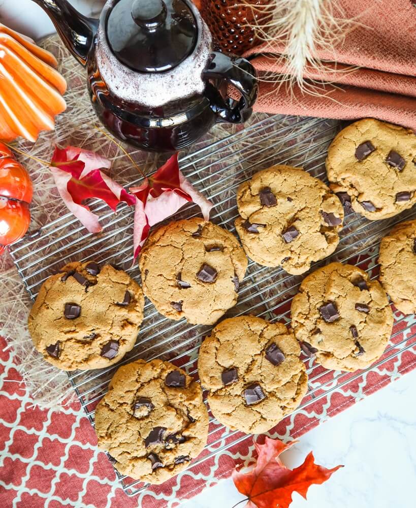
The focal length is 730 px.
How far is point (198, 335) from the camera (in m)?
0.58
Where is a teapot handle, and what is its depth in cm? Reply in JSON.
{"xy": [234, 78], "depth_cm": 46.0}
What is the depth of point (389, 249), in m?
0.57
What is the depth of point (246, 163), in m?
0.59
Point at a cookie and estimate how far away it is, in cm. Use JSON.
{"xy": [152, 420], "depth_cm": 54.9}
